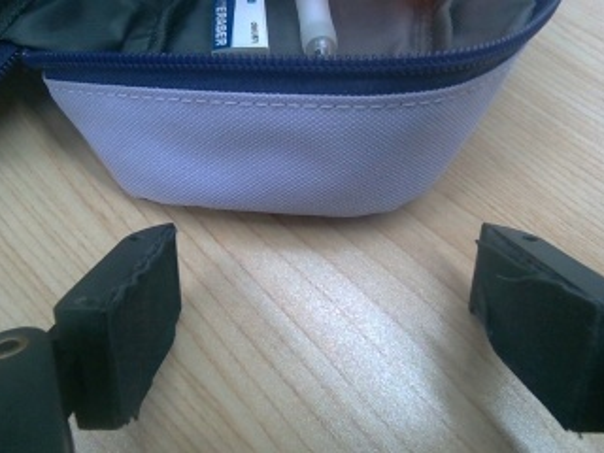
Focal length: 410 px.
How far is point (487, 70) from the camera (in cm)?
8.8
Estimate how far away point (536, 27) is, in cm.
9.3
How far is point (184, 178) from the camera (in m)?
0.10
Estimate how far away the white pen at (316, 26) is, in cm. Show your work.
True size: about 1.1 cm
Opposite edges: (300, 29), (333, 25)
Size in the image = sqrt((333 - 300)^2 + (29 - 25)^2) = 33 px
Distance = focal length * true size / size in the image = 410 * 1.1 / 33 = 13.7 cm
